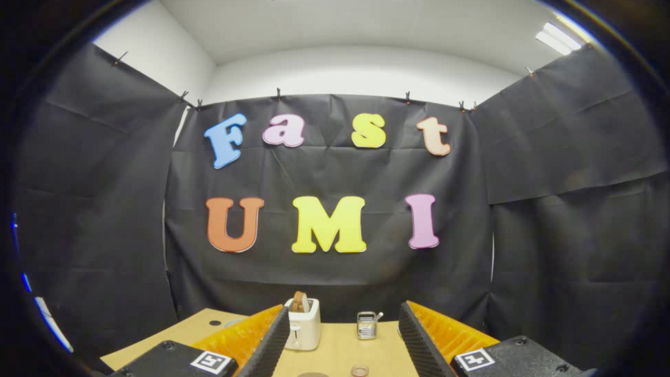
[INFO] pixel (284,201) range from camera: 108 cm
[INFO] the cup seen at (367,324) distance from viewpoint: 66 cm
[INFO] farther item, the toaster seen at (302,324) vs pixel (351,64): pixel (351,64)
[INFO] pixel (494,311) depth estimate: 80 cm
